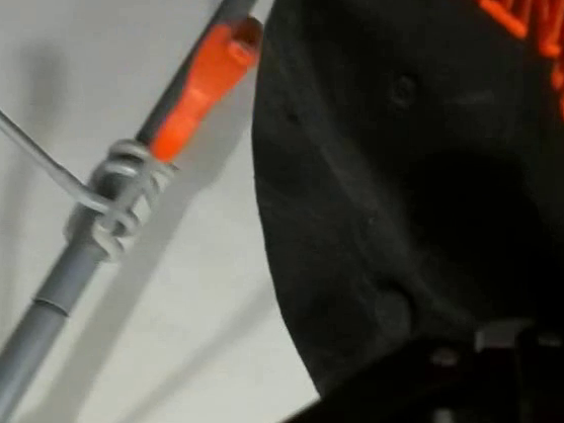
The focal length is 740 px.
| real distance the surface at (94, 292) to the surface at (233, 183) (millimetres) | 179 |
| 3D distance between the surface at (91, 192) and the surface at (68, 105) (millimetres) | 265 |
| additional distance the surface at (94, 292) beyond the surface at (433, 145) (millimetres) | 592 |
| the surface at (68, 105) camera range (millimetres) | 857 |
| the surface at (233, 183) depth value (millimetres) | 818 |
